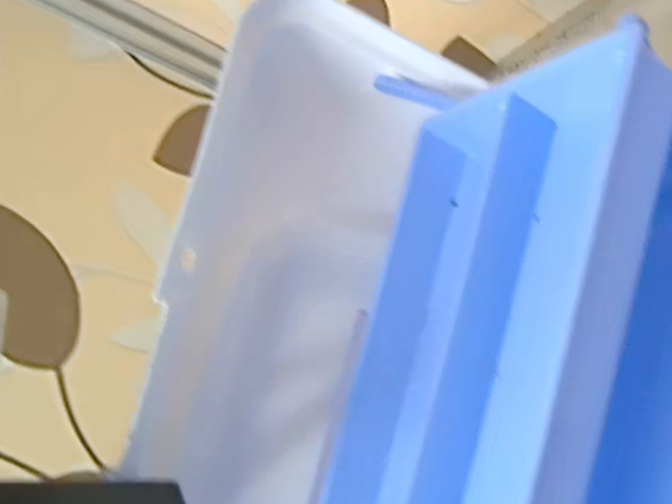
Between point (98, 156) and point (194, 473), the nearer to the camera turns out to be point (194, 473).
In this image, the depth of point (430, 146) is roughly 10 in.
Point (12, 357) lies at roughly 28 in from the camera.
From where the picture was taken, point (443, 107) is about 11 in away.
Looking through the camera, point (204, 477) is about 11 in away.
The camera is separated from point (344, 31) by 12 in.
